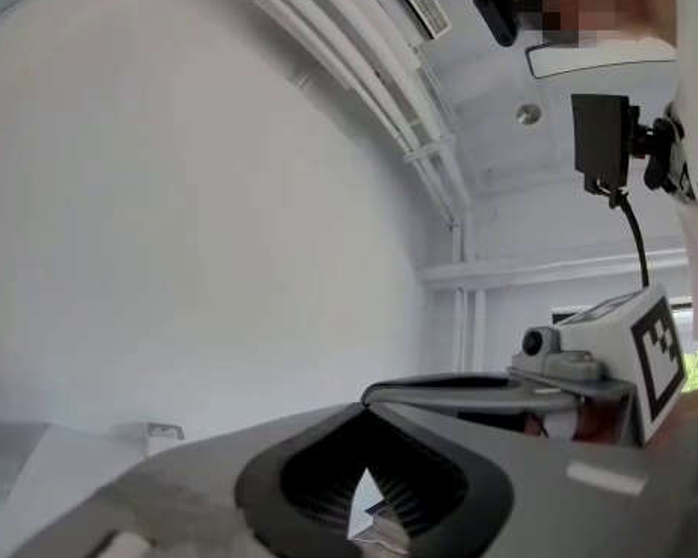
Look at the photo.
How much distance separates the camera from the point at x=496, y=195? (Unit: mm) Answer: 2155 mm
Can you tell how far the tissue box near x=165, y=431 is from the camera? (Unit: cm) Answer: 60.5 cm
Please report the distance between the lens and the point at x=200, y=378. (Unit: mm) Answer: 758 mm
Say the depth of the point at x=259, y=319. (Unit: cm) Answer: 97.6 cm
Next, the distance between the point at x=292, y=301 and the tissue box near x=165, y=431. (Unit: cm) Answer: 77.3 cm
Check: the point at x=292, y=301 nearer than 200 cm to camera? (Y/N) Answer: Y
